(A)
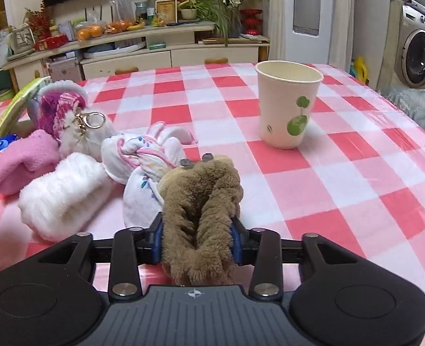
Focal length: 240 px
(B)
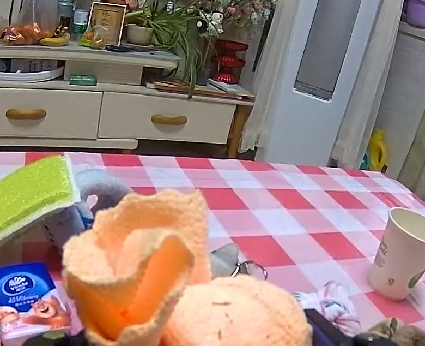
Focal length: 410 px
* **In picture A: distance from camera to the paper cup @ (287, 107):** 9.3 inches
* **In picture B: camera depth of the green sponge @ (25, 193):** 11.4 inches
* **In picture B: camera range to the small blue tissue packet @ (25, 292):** 9.4 inches
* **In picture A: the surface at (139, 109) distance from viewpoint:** 14.3 inches
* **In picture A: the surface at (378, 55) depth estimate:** 47.9 inches
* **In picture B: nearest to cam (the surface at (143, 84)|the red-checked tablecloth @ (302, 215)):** the red-checked tablecloth @ (302, 215)
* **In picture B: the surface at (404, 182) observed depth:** 71.6 inches
